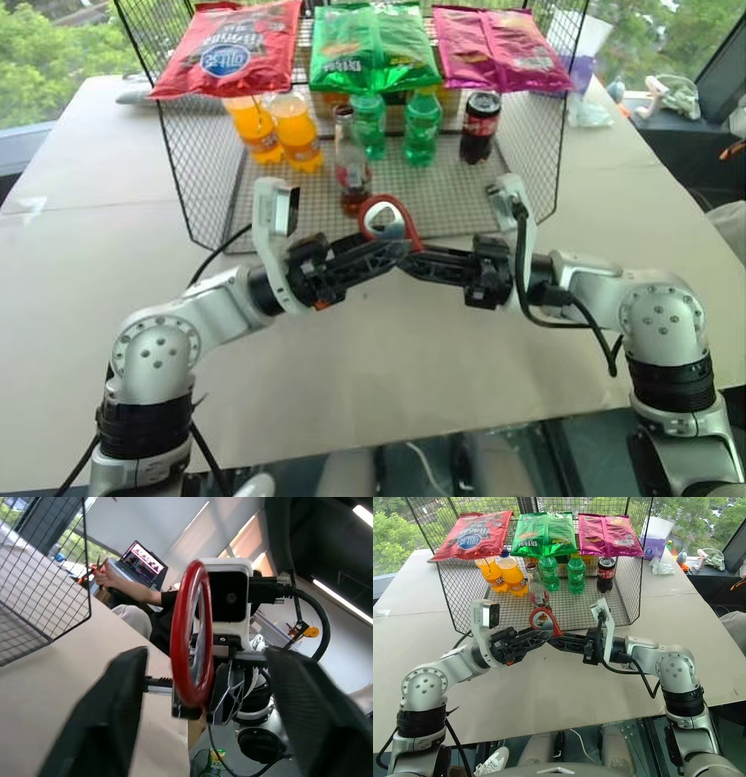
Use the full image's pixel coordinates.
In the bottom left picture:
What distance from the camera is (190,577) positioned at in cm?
7.9

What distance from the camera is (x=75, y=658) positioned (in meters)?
0.340

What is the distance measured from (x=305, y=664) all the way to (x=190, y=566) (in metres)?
0.052

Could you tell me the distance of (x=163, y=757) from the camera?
0.967 feet

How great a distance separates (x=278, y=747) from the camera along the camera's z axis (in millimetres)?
312

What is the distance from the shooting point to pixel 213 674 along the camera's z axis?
14.8cm

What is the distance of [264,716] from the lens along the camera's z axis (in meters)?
0.310

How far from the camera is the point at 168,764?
0.951 feet

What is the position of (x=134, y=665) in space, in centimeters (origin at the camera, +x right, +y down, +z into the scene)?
(-1.8, 0.9, 7.8)

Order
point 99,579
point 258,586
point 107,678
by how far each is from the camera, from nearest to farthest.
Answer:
1. point 107,678
2. point 258,586
3. point 99,579

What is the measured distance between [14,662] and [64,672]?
5.7 cm

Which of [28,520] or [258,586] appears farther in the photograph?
[28,520]

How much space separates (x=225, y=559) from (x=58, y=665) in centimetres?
26.1

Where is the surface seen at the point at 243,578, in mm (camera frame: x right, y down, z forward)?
(38, -41, 156)

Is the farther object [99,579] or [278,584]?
[99,579]

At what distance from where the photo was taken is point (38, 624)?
34.4cm

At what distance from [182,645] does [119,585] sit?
967 mm
